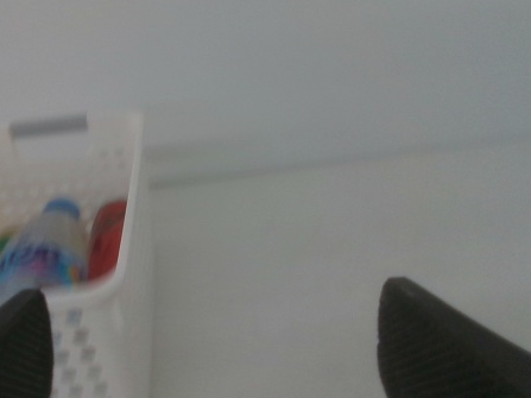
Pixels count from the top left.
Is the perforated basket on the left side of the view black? No, the perforated basket is white.
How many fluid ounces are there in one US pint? There are 16 US fluid ounces in one US pint.
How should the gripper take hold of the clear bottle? Gently, without crushing its sides.
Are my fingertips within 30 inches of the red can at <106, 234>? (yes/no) yes
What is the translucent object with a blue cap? It appears to be a plastic bottle.
